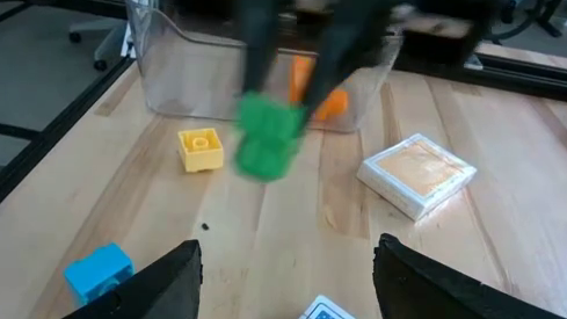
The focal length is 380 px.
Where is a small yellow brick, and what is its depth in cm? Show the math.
Pixel: (202, 150)
Edge pixels: (180, 152), (222, 146)
Apparent size = √((222 − 180)² + (152 − 146)²) = 42 px
Physical size ≈ 3.6 cm
Distance from the camera = focal length × physical size / apparent size = 380 × 3.6 / 42 = 32.6 cm
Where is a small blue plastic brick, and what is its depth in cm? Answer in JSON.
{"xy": [95, 274], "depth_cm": 20.8}
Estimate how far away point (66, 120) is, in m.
0.357
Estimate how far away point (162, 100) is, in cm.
36.5
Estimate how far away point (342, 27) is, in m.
0.184
